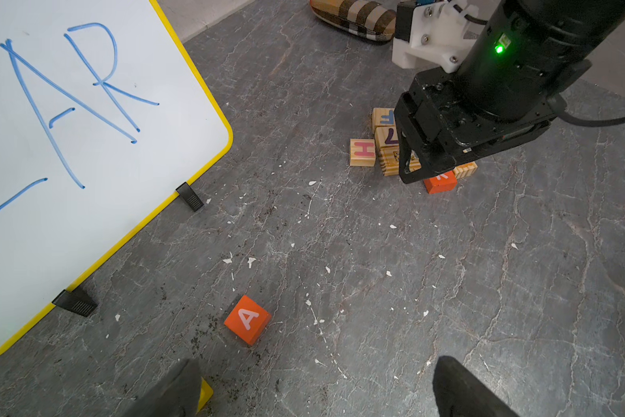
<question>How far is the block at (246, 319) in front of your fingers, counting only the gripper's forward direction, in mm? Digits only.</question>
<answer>115</answer>
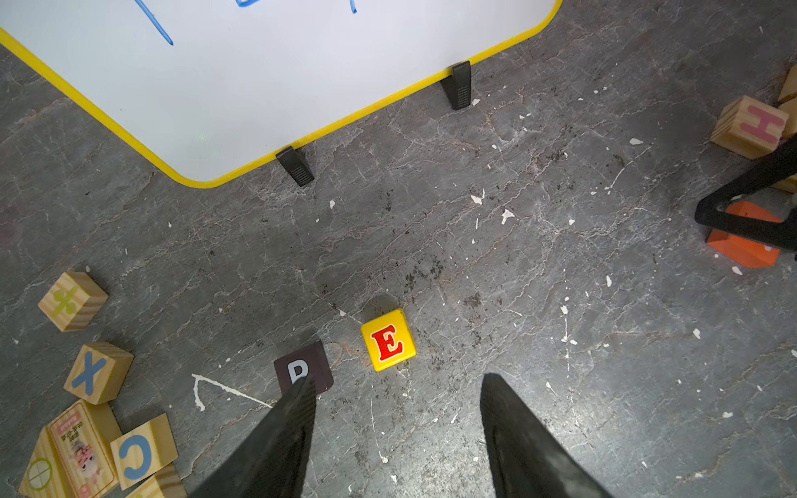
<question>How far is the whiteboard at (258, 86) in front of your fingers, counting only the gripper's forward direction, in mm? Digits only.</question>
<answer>128</answer>
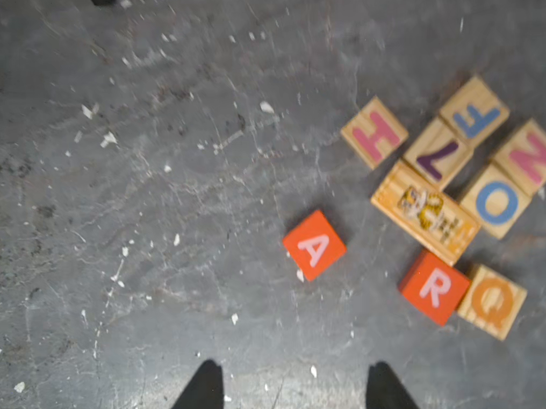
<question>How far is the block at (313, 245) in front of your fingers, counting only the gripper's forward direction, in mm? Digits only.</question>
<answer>115</answer>
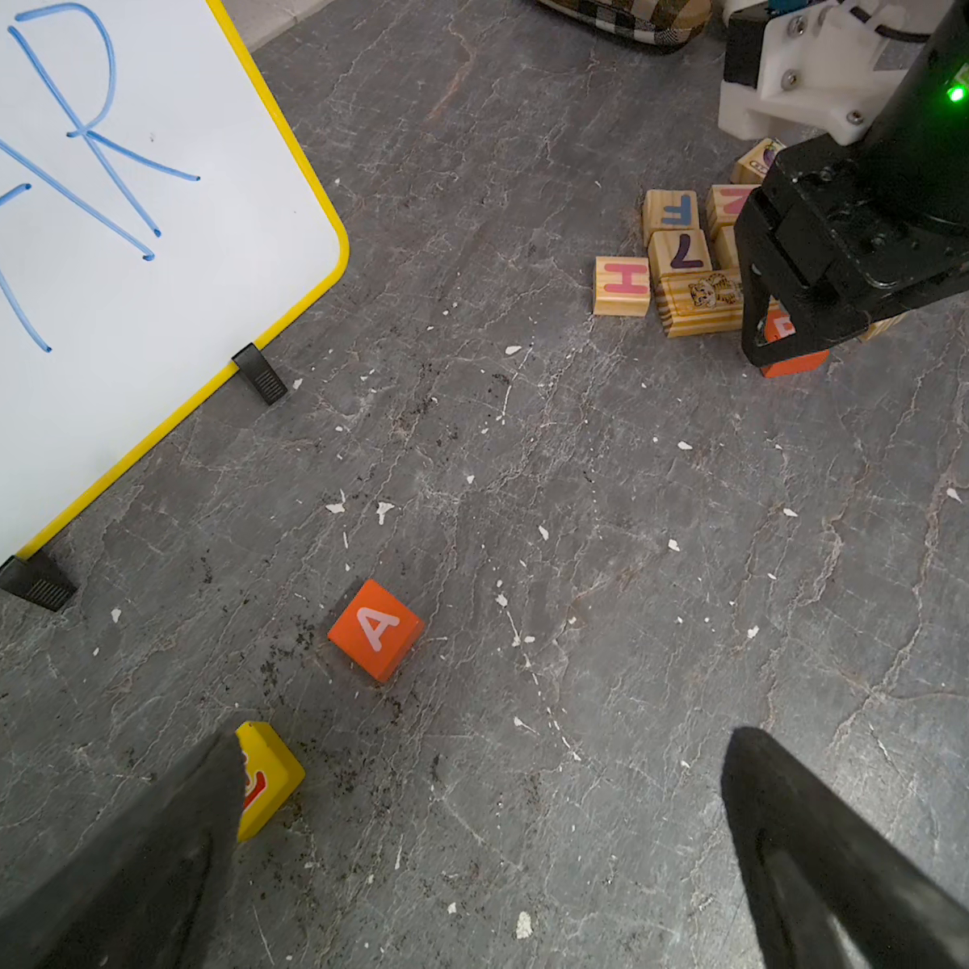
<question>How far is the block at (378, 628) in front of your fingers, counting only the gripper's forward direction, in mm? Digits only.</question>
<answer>118</answer>
